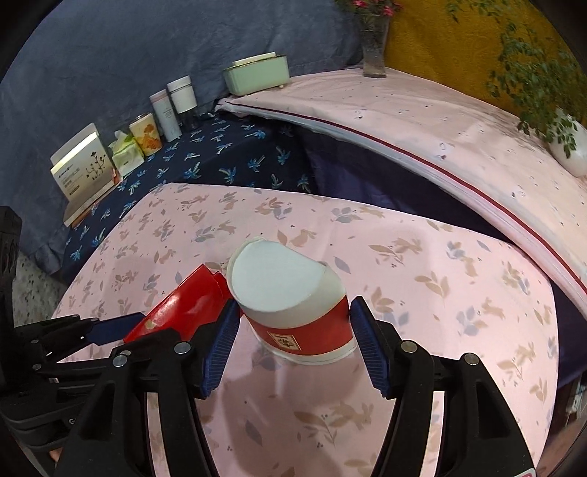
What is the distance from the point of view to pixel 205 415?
0.13 m

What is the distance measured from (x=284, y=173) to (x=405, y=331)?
0.55m

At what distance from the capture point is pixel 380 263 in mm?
190

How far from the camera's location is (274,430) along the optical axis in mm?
117

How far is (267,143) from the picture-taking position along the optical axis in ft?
1.74

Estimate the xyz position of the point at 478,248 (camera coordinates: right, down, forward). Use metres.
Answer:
(0.192, 0.002, 0.180)

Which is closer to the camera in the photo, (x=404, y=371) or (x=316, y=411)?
(x=404, y=371)

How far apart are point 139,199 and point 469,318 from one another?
579mm

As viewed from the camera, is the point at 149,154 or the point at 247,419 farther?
the point at 149,154

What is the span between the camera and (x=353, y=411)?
11.9 centimetres

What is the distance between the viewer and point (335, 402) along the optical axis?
0.13 meters

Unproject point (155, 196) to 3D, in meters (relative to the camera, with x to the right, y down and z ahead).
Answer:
(-0.266, -0.096, 0.367)

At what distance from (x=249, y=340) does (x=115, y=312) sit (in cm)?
18.2

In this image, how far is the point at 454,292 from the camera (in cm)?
15.8

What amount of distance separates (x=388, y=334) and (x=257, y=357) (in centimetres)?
10.9

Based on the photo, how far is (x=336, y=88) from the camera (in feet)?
1.67

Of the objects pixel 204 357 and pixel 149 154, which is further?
pixel 149 154

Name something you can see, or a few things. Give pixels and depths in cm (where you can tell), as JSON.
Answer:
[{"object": "potted plant", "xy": [565, 143]}, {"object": "green box", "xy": [256, 73], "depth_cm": 52.2}, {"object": "dark blue patterned cloth", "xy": [206, 161], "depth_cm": 45.4}, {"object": "vase", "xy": [374, 48]}, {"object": "tissue pack", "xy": [124, 150], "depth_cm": 50.1}]
